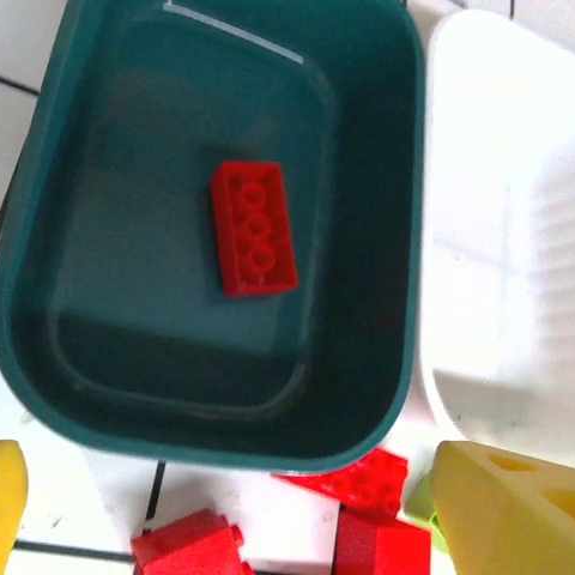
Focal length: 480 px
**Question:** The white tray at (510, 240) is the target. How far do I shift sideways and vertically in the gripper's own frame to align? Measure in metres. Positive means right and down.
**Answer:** (0.194, 0.039)

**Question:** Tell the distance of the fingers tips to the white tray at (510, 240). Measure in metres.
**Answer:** 0.306

